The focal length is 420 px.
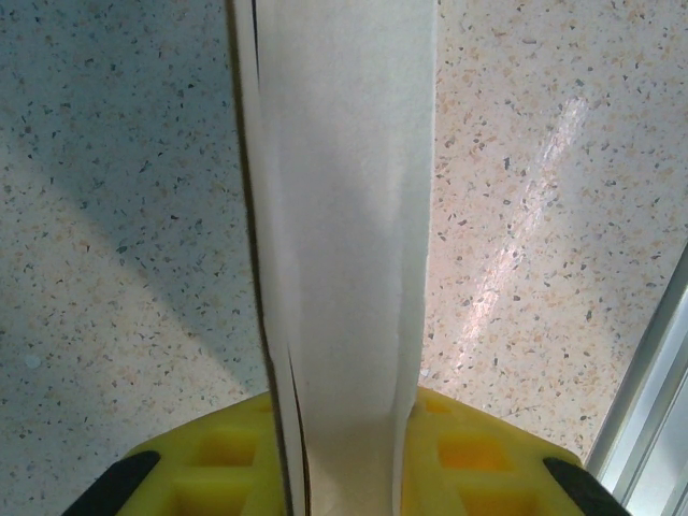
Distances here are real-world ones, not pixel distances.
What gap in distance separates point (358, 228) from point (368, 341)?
0.061 ft

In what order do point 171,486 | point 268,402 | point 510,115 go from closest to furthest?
point 171,486 < point 268,402 < point 510,115

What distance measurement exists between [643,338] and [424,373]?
112 millimetres

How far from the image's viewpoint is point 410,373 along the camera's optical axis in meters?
0.071

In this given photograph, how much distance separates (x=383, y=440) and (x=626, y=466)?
21.7 cm

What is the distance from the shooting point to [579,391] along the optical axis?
211mm

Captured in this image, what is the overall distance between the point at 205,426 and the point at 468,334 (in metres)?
0.158

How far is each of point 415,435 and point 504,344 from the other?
152 mm

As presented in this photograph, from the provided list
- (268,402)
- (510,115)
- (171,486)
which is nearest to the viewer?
(171,486)

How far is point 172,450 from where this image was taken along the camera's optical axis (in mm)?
66

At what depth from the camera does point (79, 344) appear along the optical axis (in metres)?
0.202

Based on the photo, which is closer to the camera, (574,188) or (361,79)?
(361,79)

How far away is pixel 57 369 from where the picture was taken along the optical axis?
20.4cm

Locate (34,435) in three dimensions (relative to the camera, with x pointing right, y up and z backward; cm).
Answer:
(-15.5, -9.0, -20.8)

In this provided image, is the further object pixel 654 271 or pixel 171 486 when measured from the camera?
pixel 654 271

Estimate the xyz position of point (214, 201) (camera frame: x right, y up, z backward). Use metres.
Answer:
(-0.060, 0.026, -0.194)

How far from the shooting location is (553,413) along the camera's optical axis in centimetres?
21.2

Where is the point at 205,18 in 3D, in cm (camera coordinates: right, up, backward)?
(-6.1, 10.6, -18.3)

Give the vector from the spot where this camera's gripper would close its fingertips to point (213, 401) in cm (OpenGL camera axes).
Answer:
(-6.6, -3.7, -11.4)

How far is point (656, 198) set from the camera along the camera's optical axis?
198mm

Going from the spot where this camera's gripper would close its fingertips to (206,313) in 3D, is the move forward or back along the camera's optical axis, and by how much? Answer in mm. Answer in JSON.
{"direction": "forward", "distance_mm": 108}

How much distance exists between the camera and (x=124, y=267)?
0.198 meters

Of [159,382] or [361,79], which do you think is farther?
[159,382]

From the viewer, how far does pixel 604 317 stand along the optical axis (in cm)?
20.6

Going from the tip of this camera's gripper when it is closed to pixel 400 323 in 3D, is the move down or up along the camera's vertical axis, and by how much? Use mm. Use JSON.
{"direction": "up", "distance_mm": 23}

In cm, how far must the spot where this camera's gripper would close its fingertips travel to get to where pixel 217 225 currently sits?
12.9

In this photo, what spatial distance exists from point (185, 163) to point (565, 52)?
18.1 cm
